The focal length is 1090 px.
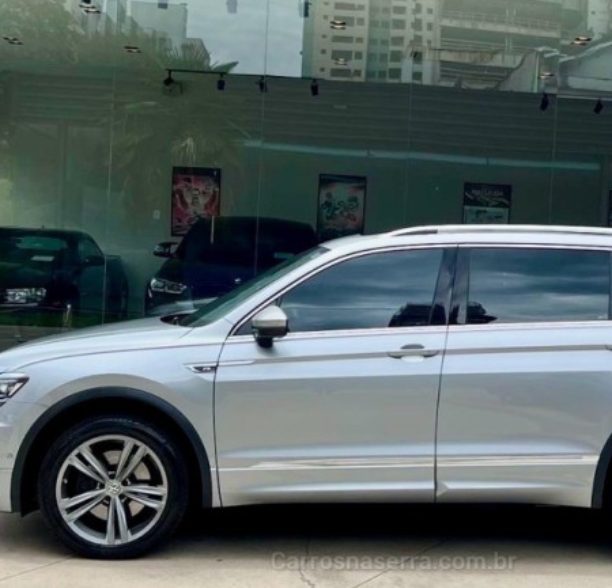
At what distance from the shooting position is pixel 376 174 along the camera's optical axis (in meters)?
9.91

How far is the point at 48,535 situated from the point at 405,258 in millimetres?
2447

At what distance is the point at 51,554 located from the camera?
572 cm

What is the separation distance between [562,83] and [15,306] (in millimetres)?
5385

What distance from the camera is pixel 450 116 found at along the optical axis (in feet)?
32.5

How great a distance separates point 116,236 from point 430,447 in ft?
17.7

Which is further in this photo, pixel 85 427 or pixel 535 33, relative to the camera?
pixel 535 33

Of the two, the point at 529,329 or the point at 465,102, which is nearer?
the point at 529,329

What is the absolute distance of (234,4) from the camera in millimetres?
9979

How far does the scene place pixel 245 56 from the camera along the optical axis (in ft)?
32.9

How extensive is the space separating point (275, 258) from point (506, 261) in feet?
14.8

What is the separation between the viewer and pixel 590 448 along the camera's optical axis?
18.0 feet

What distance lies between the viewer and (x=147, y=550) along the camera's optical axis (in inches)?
221

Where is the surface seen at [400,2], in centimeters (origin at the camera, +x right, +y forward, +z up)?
(87, 995, 269)

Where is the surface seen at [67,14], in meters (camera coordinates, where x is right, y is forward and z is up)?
(-2.18, 10.20, 2.58)

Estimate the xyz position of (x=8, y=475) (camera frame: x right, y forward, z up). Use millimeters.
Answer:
(-1484, 5654, -913)

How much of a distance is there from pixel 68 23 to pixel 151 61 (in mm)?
839

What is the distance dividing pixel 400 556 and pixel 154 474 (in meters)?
1.35

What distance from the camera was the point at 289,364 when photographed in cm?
552

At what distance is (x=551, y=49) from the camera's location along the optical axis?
9.82 metres

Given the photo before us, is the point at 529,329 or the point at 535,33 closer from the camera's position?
the point at 529,329
